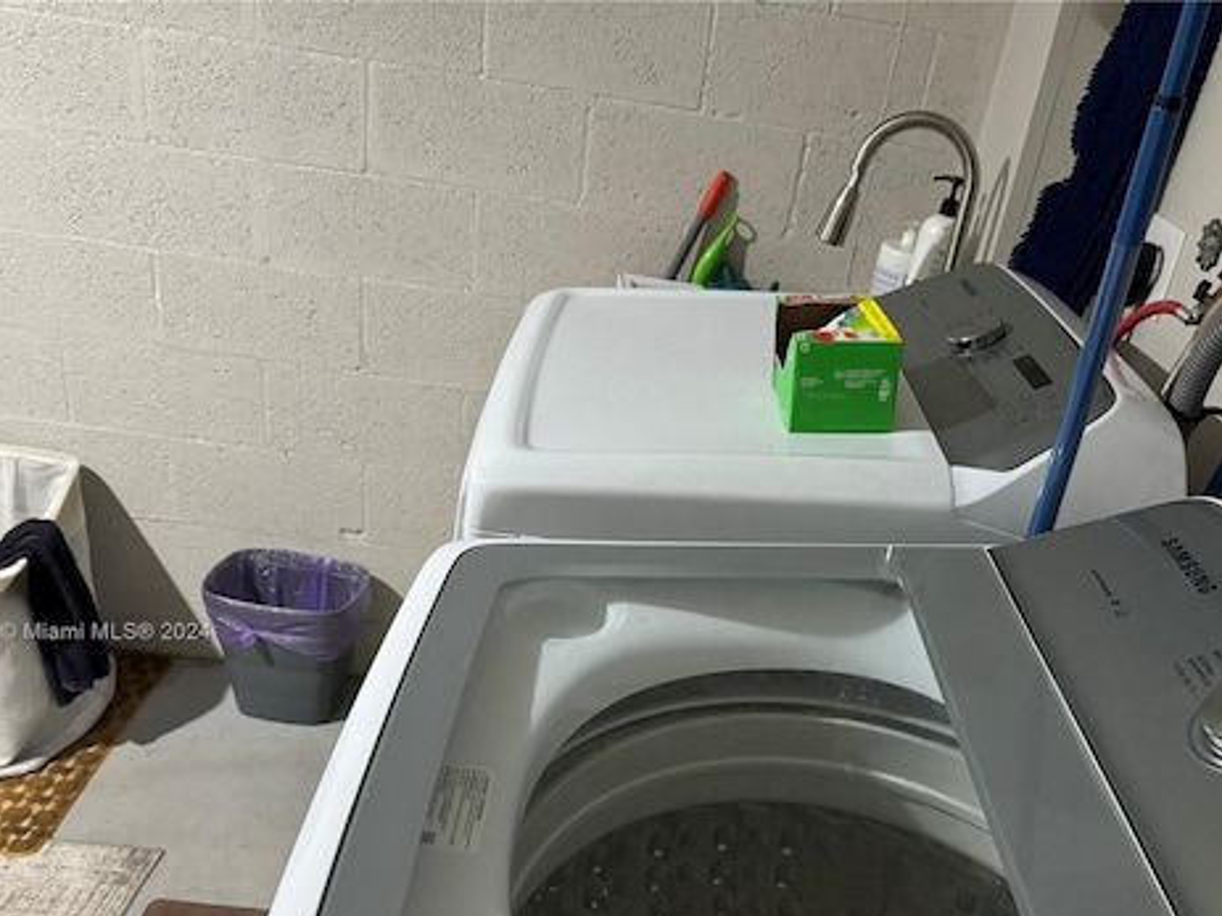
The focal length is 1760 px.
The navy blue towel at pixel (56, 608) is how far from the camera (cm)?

292.5

